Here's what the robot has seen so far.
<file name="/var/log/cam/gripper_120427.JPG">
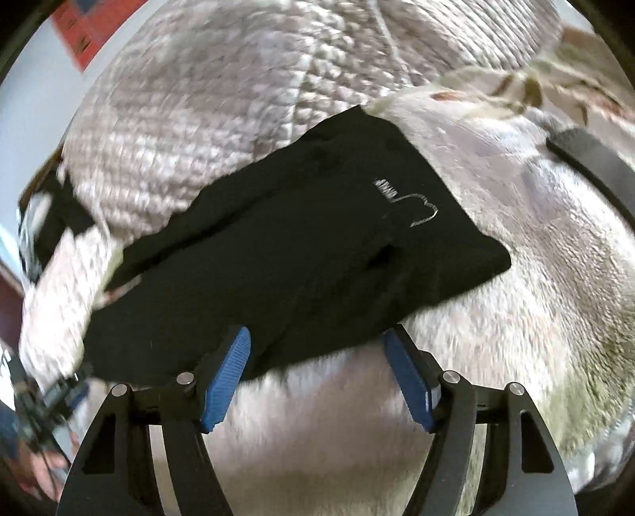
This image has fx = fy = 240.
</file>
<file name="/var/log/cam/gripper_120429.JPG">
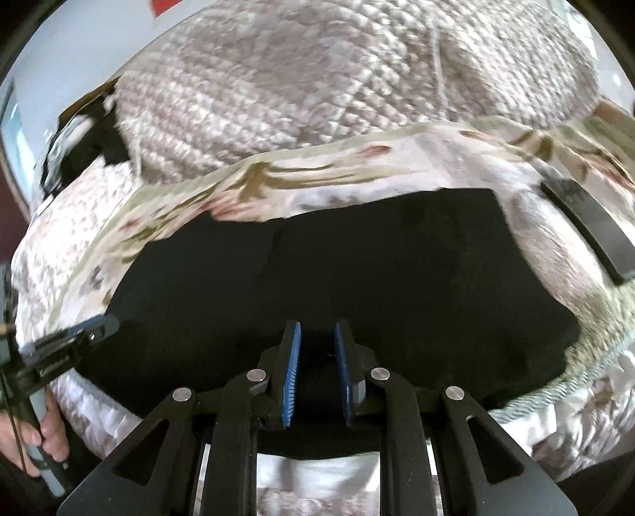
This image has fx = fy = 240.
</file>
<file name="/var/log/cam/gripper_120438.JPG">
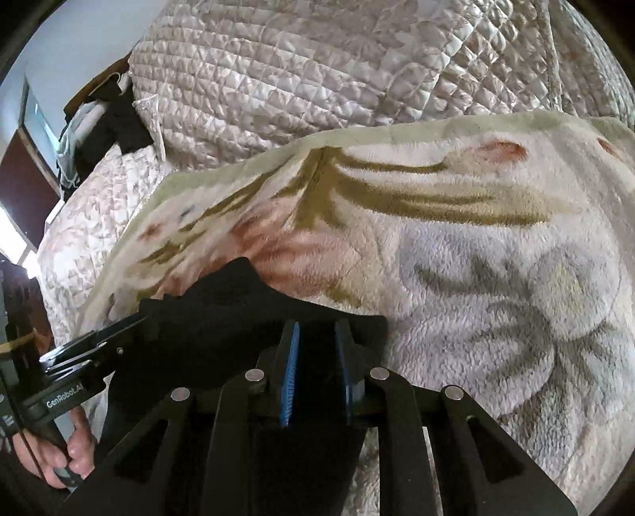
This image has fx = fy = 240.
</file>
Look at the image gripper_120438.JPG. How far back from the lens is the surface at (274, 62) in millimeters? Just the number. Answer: 291
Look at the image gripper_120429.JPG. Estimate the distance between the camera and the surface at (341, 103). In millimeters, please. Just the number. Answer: 410
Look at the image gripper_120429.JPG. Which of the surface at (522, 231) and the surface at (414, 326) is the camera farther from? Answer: surface at (522, 231)
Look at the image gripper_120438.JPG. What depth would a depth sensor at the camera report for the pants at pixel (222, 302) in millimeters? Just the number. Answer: 159
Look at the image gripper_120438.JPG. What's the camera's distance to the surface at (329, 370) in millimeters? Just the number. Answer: 114
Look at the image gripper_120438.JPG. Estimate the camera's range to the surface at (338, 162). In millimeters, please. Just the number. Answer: 250
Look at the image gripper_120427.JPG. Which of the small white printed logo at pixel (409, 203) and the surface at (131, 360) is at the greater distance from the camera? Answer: surface at (131, 360)
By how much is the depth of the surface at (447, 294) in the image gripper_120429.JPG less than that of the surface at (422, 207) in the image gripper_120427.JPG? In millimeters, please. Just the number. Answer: 27
